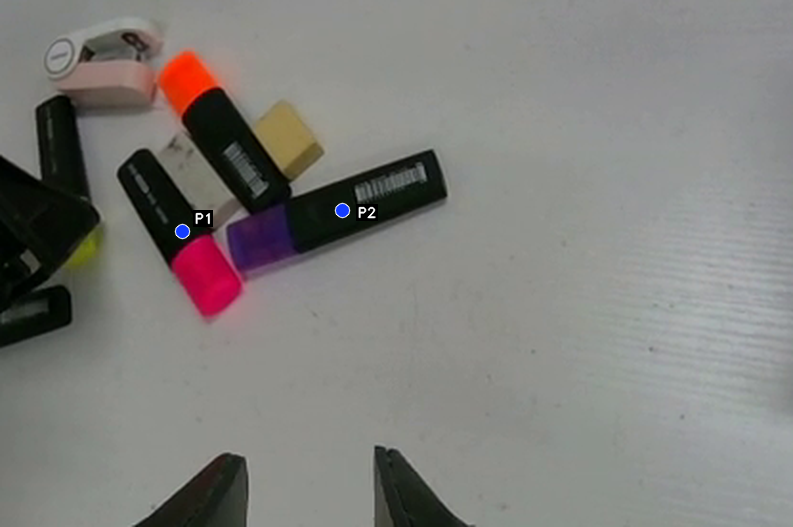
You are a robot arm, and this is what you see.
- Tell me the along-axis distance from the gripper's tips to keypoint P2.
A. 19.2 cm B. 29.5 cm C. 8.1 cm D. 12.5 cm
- A. 19.2 cm
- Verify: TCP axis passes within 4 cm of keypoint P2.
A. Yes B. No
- B. No
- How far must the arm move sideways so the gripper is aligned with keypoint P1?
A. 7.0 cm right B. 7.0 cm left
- B. 7.0 cm left
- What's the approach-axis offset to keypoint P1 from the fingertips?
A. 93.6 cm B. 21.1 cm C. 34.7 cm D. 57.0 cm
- B. 21.1 cm
